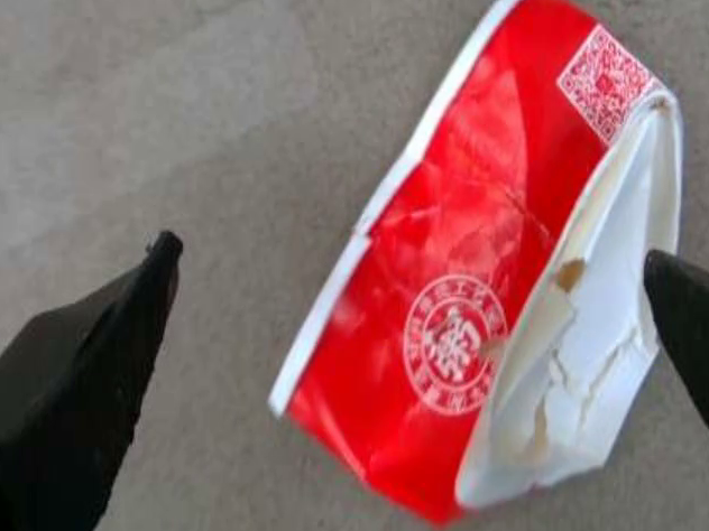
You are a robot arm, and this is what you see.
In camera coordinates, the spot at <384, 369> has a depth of eighteen centimetres.
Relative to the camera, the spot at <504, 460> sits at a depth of sixteen centimetres.
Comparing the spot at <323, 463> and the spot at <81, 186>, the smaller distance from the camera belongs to the spot at <323, 463>.
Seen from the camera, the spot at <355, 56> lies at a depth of twenty-four centimetres.
